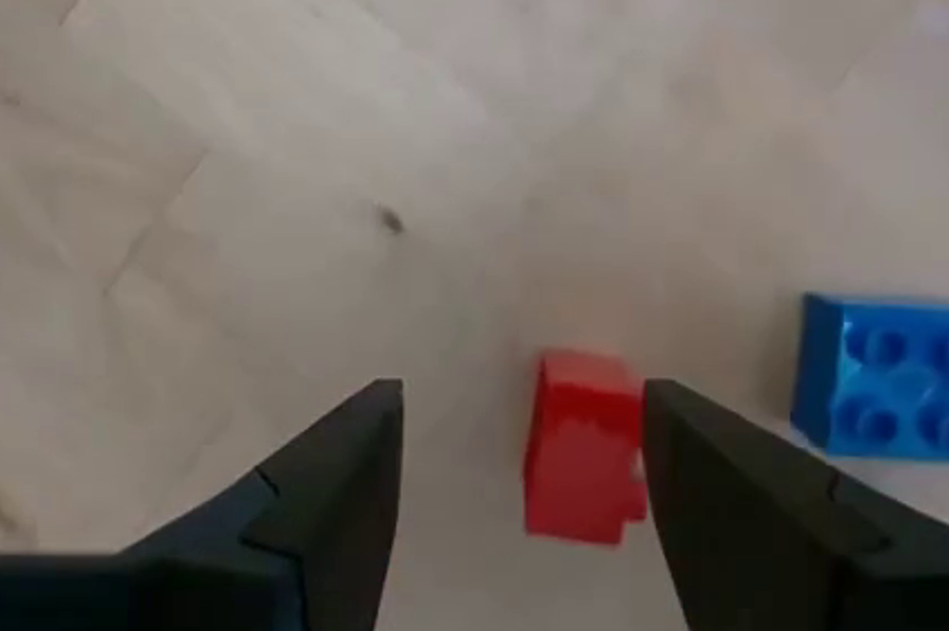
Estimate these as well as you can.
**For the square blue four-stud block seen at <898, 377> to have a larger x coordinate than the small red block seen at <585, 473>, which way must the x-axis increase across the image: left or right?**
right

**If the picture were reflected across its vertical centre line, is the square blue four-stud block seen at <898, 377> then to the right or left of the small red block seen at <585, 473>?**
left

